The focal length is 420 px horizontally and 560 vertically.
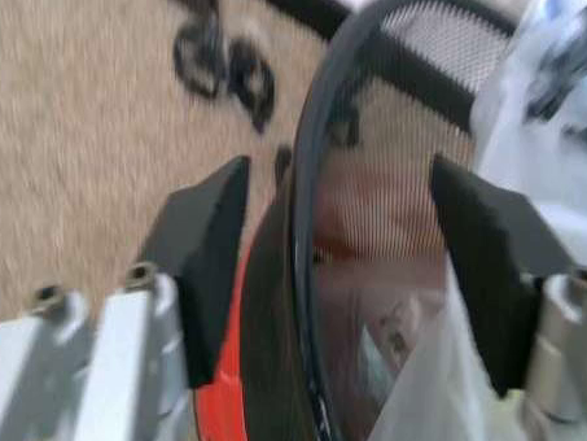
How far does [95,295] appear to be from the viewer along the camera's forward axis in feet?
1.132

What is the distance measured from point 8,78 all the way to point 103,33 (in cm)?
8.4

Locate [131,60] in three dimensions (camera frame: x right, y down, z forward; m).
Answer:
(-0.153, -0.115, 0.401)

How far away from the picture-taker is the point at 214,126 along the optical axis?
0.421 metres

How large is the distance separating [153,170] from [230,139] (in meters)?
0.079

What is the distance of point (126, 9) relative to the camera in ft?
1.345

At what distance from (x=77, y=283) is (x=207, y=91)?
18.0 centimetres

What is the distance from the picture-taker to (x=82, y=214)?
1.162 ft

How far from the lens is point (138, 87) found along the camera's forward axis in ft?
1.307

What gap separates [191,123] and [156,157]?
4.4 centimetres

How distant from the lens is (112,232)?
361 mm

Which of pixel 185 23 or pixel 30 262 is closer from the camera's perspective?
pixel 30 262

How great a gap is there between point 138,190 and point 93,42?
11.4 cm

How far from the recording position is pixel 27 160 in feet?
1.134

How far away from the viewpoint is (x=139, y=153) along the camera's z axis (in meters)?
0.385

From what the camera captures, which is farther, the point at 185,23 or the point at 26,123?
the point at 185,23

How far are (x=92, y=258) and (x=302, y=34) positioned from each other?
0.964 feet

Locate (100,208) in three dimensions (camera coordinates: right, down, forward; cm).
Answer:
(-16.1, -0.8, 36.1)

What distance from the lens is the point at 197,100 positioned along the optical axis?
420mm

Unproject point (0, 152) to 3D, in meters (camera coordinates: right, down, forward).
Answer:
(-0.230, -0.041, 0.339)
